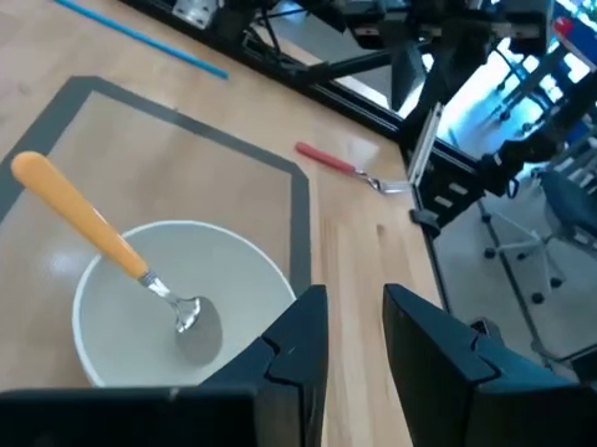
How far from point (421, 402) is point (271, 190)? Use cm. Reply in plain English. About 42.4 centimeters.
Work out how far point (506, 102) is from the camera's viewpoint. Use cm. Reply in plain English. Roughly 405.5 centimeters from the viewpoint.
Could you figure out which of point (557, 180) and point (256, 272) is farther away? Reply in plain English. Point (557, 180).
